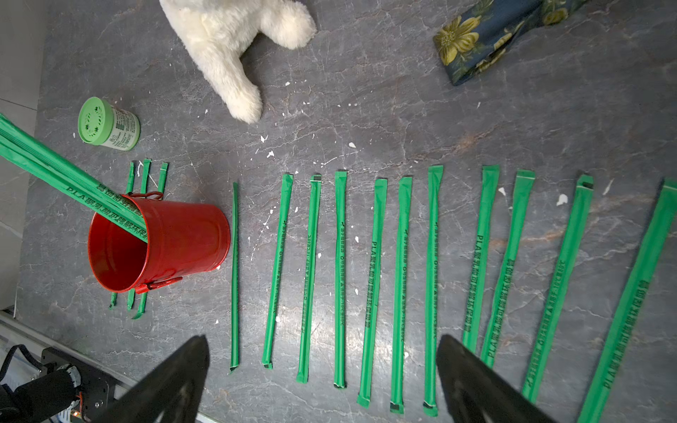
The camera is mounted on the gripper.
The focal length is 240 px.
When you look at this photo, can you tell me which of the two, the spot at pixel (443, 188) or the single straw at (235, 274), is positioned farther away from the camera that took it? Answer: The single straw at (235, 274) is the more distant one.
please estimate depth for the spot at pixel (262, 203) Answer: Around 12.6 in.
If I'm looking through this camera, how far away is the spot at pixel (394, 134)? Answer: Approximately 10.6 in.
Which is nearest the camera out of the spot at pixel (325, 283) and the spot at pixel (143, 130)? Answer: The spot at pixel (325, 283) sits closer.
